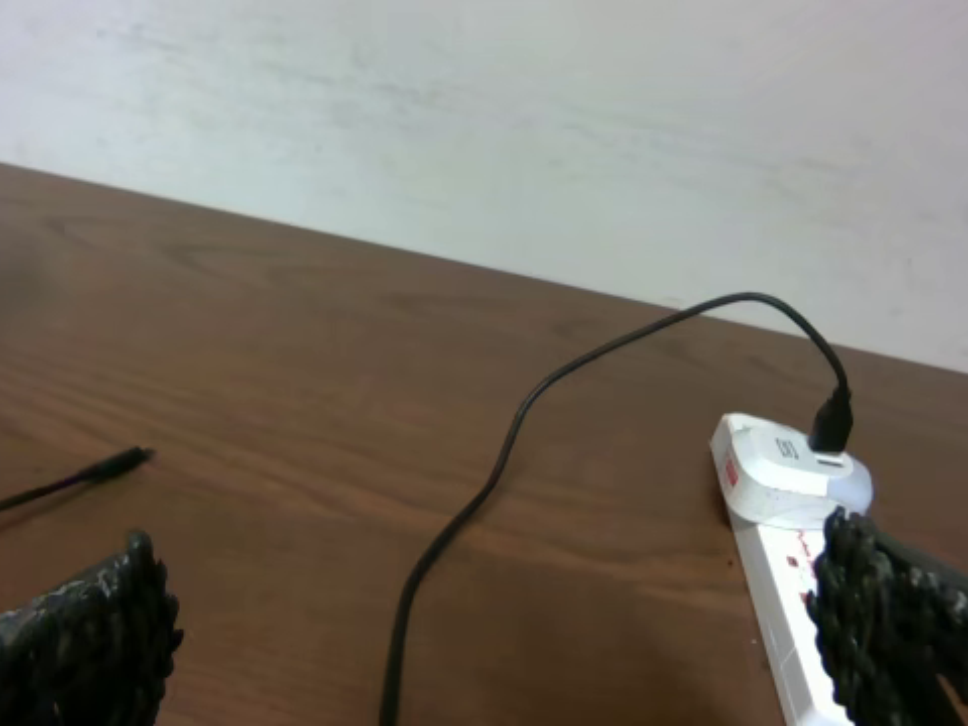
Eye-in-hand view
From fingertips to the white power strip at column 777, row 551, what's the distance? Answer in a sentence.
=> The white power strip at column 777, row 551 lies roughly 27.6 cm from the fingertips.
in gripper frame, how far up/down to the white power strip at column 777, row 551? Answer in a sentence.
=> The TCP, moving up or down in the gripper's own frame to center on the white power strip at column 777, row 551, needs to go 14.8 cm down.
